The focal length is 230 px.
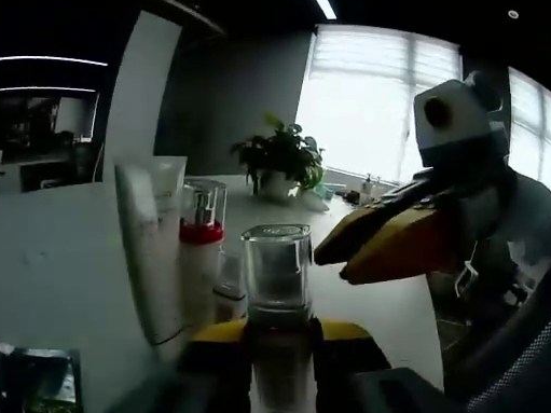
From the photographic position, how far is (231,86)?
2.69 metres

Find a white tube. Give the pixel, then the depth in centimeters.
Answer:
(147, 258), 13.5 centimeters

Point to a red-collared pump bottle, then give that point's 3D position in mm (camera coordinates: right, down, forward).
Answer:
[201, 247], at (-61, 33, 177)

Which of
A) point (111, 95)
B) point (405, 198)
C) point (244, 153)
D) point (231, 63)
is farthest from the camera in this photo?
point (231, 63)

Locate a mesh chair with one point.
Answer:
(537, 344)

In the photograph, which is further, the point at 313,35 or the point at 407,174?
the point at 313,35

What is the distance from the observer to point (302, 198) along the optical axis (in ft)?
3.13

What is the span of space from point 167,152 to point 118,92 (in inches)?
50.05

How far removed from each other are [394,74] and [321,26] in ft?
3.61

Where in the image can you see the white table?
(30, 270)

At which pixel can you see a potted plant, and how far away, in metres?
[280,161], 0.875 metres

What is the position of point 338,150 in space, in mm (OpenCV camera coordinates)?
(657, -596, 2298)

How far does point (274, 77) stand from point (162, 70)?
4.703 feet

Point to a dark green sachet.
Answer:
(38, 393)

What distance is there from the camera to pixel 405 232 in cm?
8.2

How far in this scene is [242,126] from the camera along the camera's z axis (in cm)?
267.6

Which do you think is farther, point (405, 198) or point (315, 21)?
point (315, 21)

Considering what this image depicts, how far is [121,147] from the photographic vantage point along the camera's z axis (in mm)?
2140

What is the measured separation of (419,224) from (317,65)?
2769 mm

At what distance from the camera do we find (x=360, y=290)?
358 mm

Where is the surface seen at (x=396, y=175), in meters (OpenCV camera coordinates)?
(1.210, -0.324, 2.050)

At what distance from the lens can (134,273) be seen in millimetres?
132

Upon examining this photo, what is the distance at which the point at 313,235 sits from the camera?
609 millimetres
